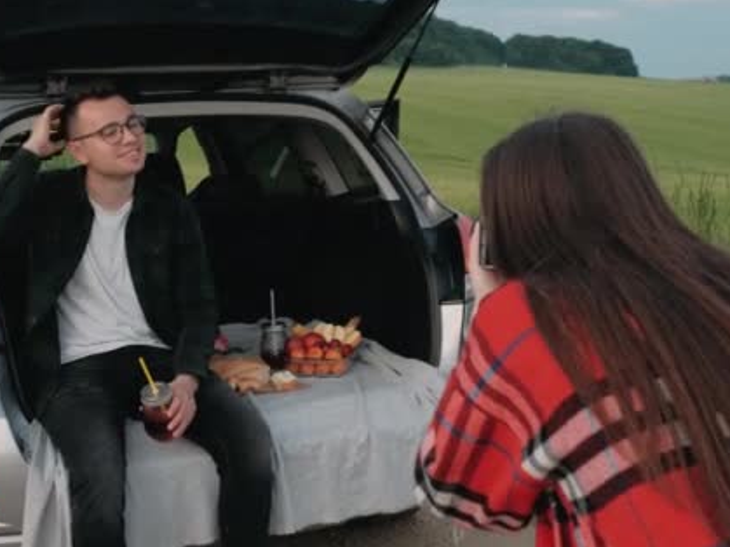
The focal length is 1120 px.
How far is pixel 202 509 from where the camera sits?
296cm

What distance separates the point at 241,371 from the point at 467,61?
61.8 m

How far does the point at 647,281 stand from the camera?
62.8 inches

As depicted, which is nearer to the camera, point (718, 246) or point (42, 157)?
point (718, 246)

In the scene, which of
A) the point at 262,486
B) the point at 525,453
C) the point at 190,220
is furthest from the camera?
the point at 190,220

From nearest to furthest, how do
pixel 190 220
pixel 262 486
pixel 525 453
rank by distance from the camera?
pixel 525 453 → pixel 262 486 → pixel 190 220

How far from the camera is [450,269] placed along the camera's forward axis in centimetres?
361

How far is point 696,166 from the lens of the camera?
28740 mm

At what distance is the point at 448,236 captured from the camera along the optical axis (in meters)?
3.69

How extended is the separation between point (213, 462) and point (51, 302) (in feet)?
2.13

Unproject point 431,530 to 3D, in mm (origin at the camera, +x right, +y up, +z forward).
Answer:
(230, -896, 3911)

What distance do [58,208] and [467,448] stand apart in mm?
1940

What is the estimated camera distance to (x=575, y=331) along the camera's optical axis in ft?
5.19

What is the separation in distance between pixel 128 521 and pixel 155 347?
61cm

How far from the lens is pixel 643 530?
1.53 meters

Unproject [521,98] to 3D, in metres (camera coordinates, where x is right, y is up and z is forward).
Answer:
(5.96, 6.67, 42.85)

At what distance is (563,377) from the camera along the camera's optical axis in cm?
156

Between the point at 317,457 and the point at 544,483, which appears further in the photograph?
the point at 317,457

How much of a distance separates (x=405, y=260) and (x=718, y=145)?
107 ft

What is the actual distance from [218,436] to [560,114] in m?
1.55

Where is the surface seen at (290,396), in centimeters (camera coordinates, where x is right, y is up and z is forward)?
(-24, -39, 357)

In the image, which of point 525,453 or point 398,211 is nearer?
point 525,453

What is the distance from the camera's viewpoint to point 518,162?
171 cm
